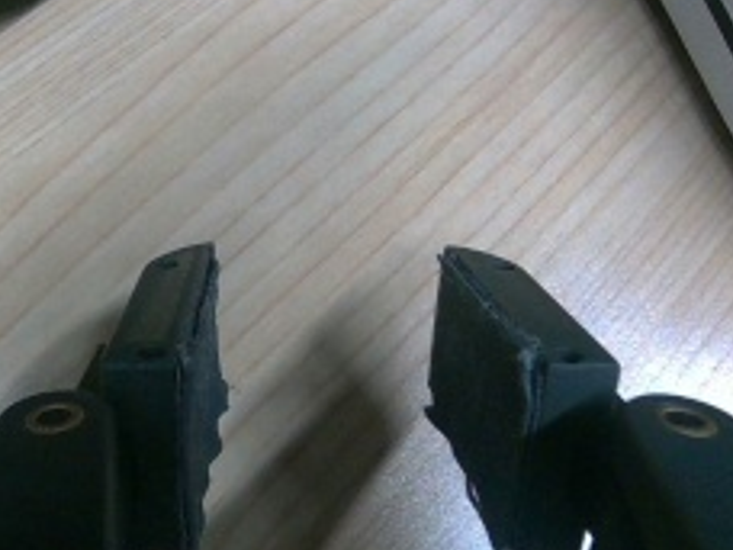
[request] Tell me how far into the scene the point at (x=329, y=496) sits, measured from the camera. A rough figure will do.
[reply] 114 millimeters
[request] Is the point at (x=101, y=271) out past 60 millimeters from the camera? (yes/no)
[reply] Yes
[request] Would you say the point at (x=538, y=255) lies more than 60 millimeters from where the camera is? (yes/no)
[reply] Yes
